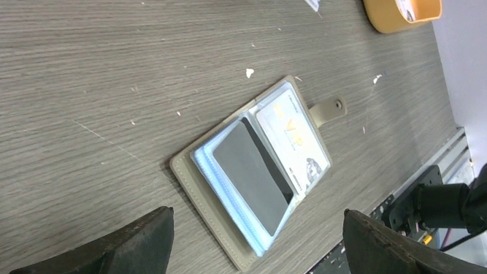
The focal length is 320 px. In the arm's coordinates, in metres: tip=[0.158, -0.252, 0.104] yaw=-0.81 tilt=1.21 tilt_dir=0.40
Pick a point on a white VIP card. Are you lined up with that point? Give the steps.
White VIP card: at (281, 117)
Going straight down, the gripper lands at: (170, 222)
Offset right in the picture ≈ 0.091 m
Offset up in the picture ≈ 0.096 m
Picture right, in the arm's axes = (cos(yaw), sin(yaw)) = (cos(-0.81), sin(-0.81)) = (0.689, -0.724)
Picture up, in the arm's axes = (-sin(yaw), cos(yaw)) = (0.724, 0.689)
Move = offset right × picture right + offset up × picture up = 0.091 × (0.689, -0.724) + 0.096 × (0.724, 0.689) = (0.132, 0.000) m
New position = tip + move = (0.158, -0.252) + (0.132, 0.000) = (0.290, -0.252) m
Length of the move = √(0.132² + 0.000²) = 0.132 m
Lined up (within 0.02 m)? 0.132 ≥ 0.02, so no
